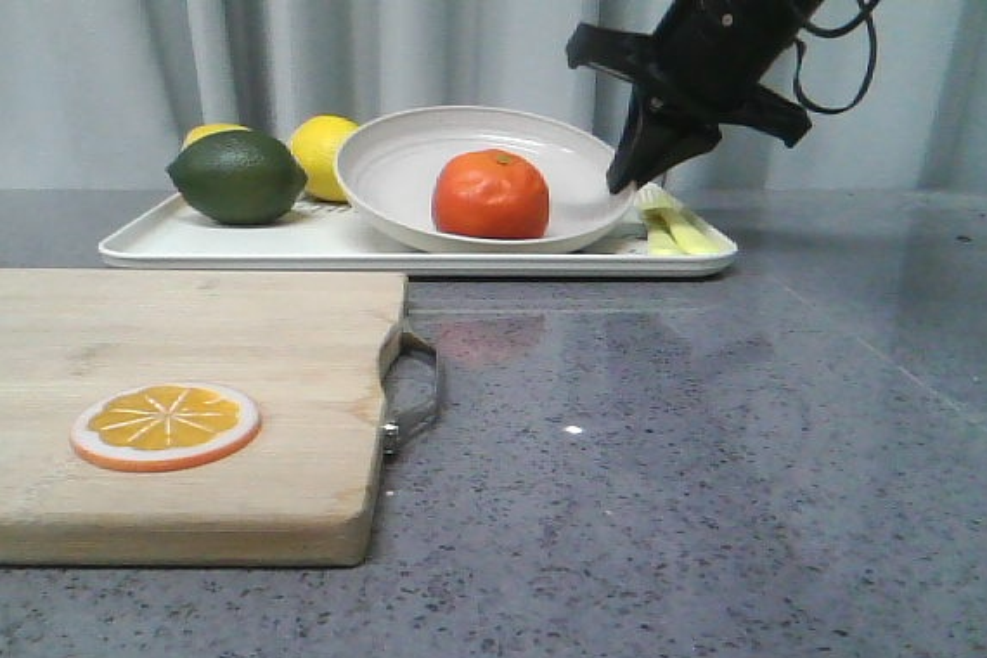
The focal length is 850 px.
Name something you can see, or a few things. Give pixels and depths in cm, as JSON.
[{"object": "orange mandarin", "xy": [477, 193], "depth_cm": 47.8}, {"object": "beige round plate", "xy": [390, 168], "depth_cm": 59.3}, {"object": "grey curtain", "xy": [923, 122], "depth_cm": 74.8}, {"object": "green lime", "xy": [222, 177], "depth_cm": 57.3}]
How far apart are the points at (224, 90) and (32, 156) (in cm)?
18.4
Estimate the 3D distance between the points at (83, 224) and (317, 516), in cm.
64.0
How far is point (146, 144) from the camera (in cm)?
73.5
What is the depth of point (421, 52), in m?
0.717
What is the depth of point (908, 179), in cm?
76.6
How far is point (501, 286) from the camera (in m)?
0.486
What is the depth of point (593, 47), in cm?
48.7
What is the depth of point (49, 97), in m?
0.724
